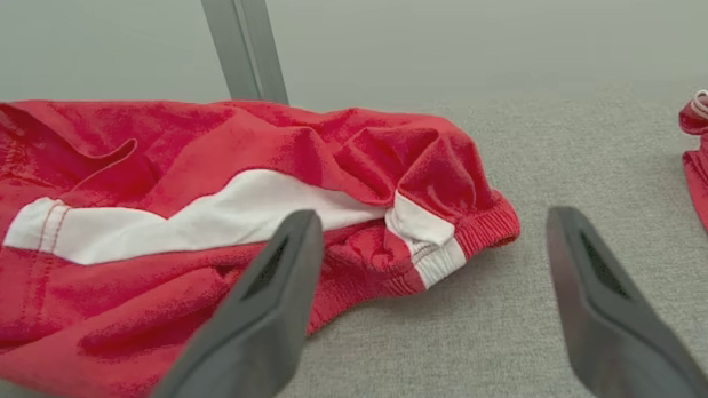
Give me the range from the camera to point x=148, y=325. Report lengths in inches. 8.1
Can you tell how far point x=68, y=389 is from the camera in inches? 7.8
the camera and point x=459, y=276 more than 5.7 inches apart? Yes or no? Yes.
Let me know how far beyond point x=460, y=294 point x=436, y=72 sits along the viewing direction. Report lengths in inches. 19.0
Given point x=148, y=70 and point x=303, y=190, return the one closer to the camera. point x=303, y=190
